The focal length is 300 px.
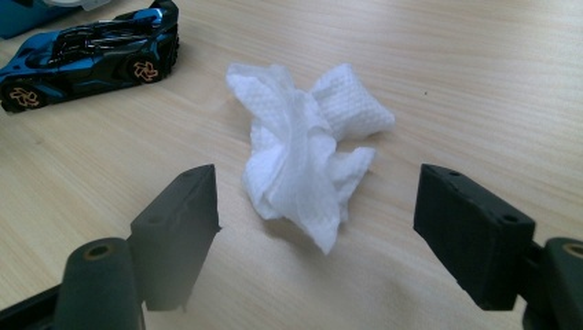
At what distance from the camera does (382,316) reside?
0.389 ft

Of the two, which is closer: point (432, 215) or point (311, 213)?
point (432, 215)

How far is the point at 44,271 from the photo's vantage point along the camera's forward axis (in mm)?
147

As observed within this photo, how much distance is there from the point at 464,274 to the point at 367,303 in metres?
0.057

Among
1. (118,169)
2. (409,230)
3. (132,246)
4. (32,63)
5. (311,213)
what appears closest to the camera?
(132,246)

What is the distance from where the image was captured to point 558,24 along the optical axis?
0.214 meters

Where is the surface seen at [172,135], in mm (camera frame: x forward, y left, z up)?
(192, 76, 19)

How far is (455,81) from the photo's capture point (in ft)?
0.629

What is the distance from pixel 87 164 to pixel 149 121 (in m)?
0.046

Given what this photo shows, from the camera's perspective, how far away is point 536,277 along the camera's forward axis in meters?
0.062

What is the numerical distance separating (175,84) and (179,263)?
185 mm

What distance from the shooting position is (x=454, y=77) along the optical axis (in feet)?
0.637

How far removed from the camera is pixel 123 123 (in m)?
0.205

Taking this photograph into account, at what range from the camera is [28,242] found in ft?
0.518

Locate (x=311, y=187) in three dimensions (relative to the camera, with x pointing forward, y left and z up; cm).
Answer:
(12.1, -0.8, -0.9)

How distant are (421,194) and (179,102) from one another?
177mm

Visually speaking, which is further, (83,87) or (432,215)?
(83,87)

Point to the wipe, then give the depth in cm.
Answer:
(303, 143), 12.8 cm
